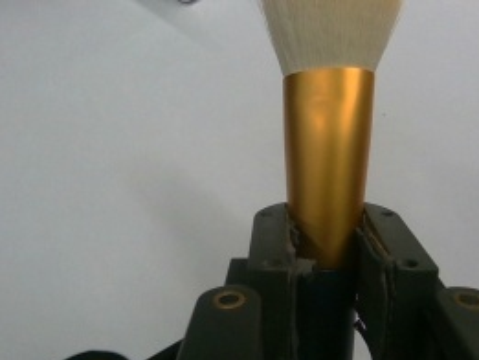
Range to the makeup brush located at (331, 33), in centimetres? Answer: 7.5 cm.
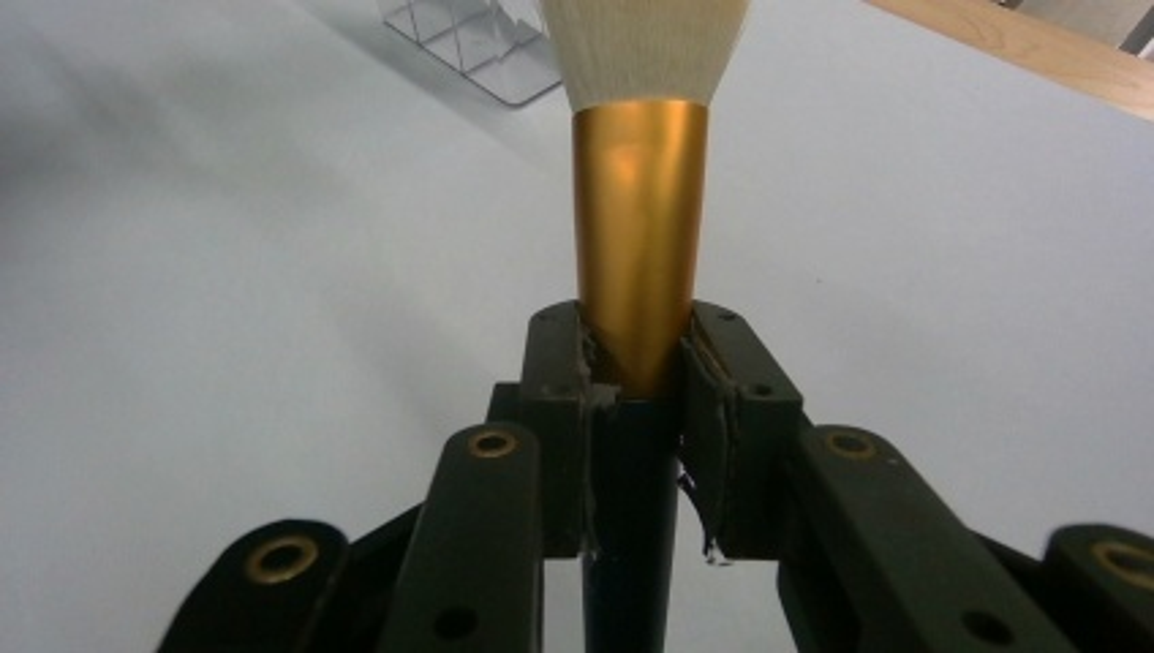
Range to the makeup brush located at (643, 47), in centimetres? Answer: 7.4 cm.
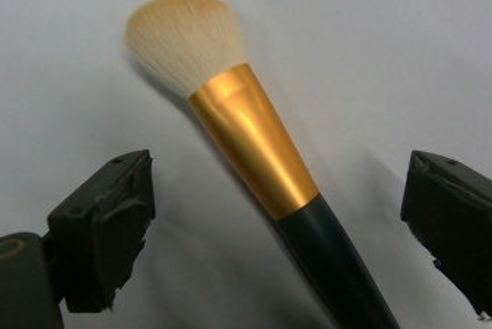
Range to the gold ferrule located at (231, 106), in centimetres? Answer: 9.5 cm.
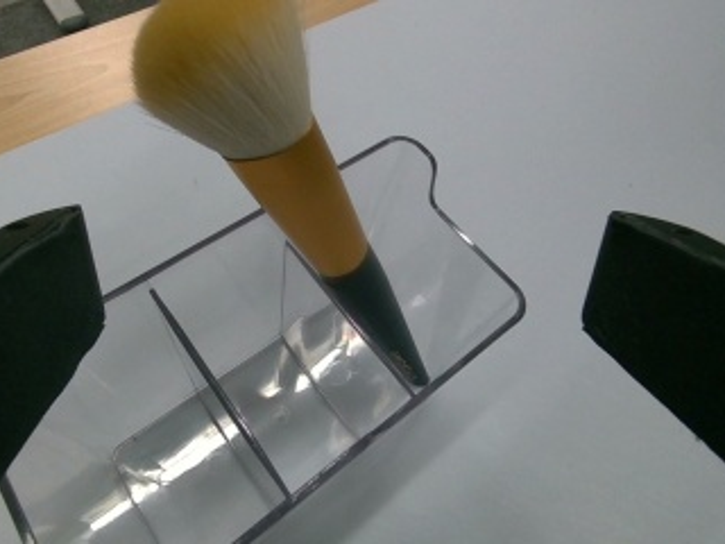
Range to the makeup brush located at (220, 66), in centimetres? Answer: 7.7 cm.
